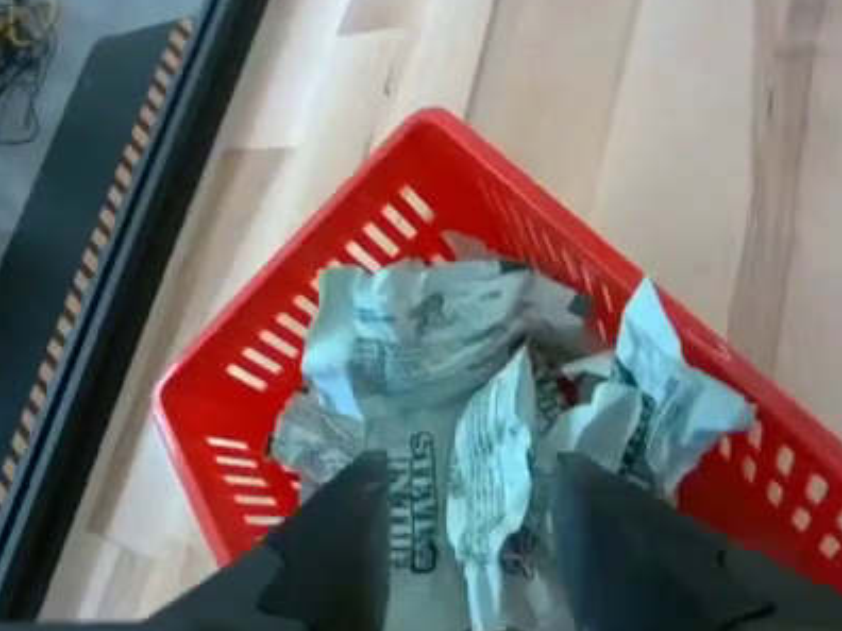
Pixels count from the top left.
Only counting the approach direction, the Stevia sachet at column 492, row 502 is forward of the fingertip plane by 1.8 cm.
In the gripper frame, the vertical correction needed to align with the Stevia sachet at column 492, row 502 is 1.5 cm down.
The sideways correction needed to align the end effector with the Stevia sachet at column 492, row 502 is 0.6 cm to the right.
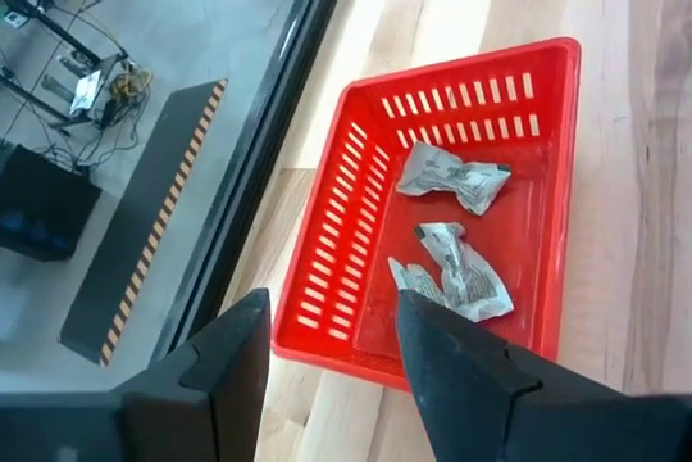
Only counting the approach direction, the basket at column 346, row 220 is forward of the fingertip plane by 12.1 cm.
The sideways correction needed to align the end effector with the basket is 1.7 cm to the right.
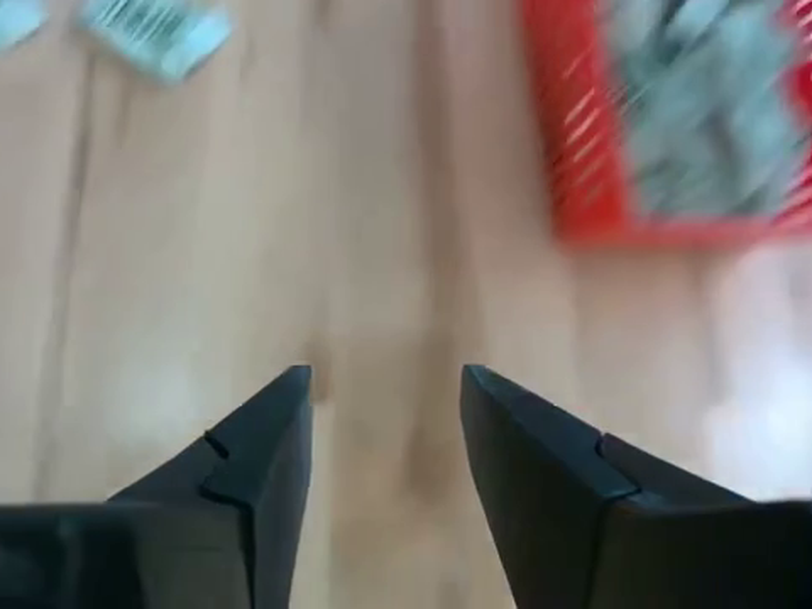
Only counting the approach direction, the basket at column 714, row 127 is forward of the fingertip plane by 9.9 cm.
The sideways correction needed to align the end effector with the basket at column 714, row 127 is 11.4 cm to the right.
